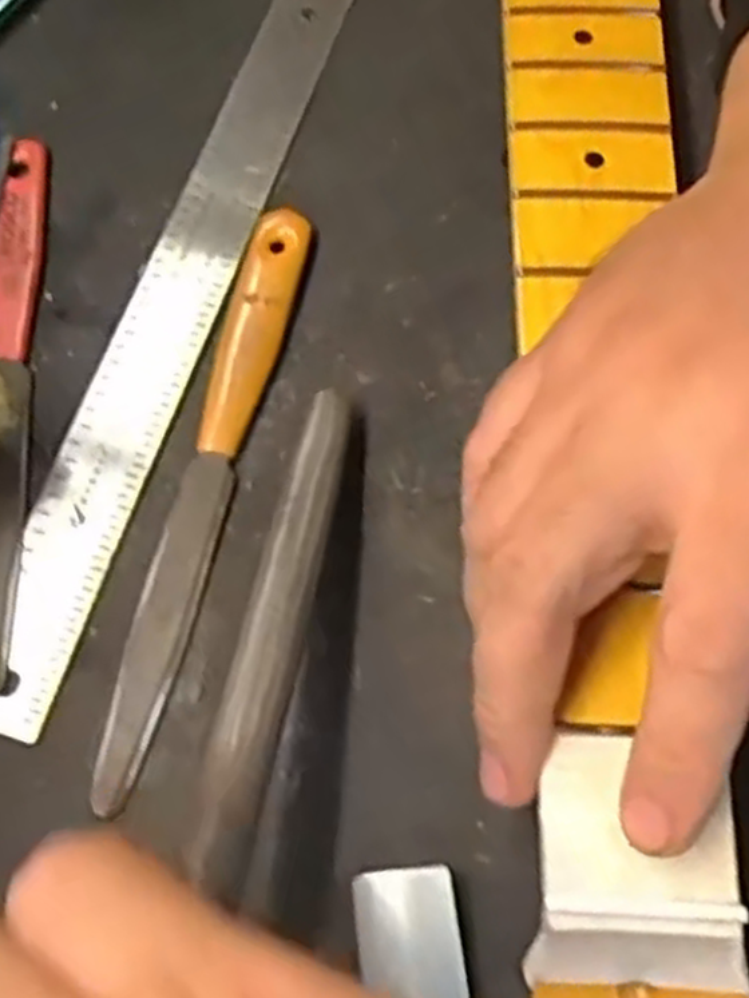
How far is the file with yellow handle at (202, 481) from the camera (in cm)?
30.5
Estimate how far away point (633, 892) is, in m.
0.228
